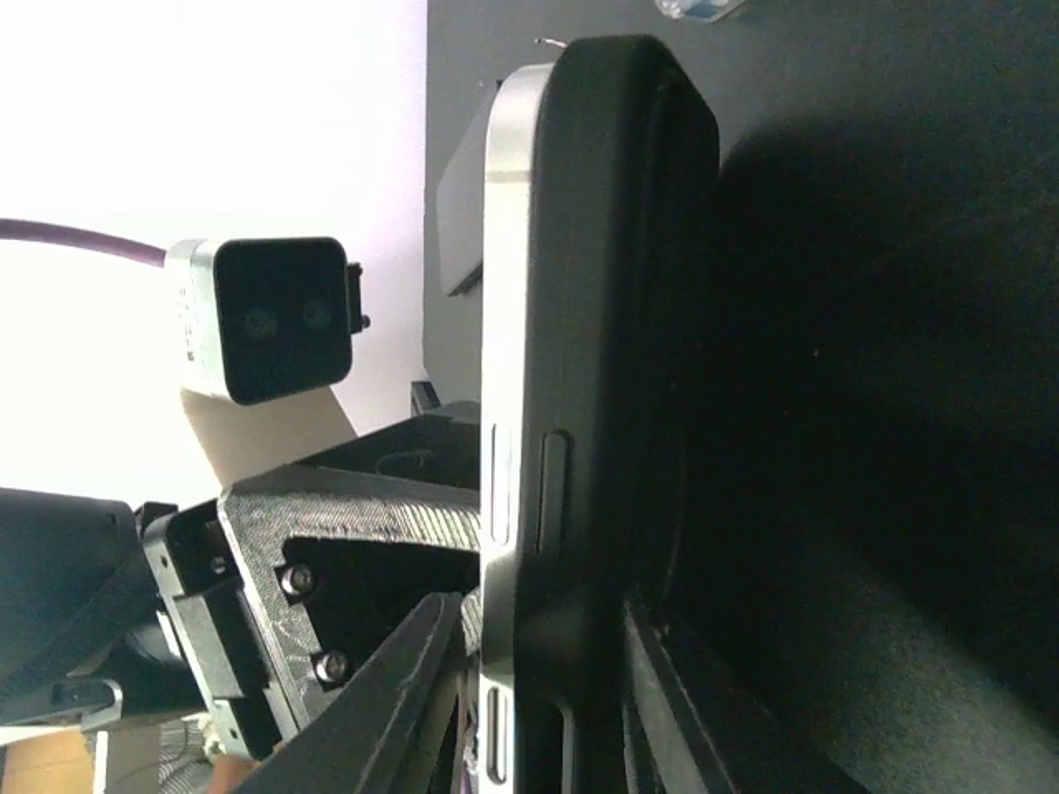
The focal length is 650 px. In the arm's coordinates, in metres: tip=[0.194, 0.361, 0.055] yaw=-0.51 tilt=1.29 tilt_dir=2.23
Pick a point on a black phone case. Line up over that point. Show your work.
Black phone case: pixel (637, 331)
Where the gripper would land: (541, 624)
Error right in the image ≈ 0.015 m
Error up in the image ≈ 0.043 m
Image right, in the arm's axes = (cos(yaw), sin(yaw)) = (cos(-0.51), sin(-0.51)) = (0.873, -0.488)
Image up, in the arm's axes = (-sin(yaw), cos(yaw)) = (0.488, 0.873)
Move = error right × image right + error up × image up = 0.015 × (0.873, -0.488) + 0.043 × (0.488, 0.873) = (0.034, 0.030) m
Goal = tip + move = (0.194, 0.361) + (0.034, 0.030) = (0.228, 0.391) m
Length of the move = √(0.034² + 0.030²) = 0.045 m
Lined up before the move (within 0.02 m)? 0.045 ≥ 0.02, so no
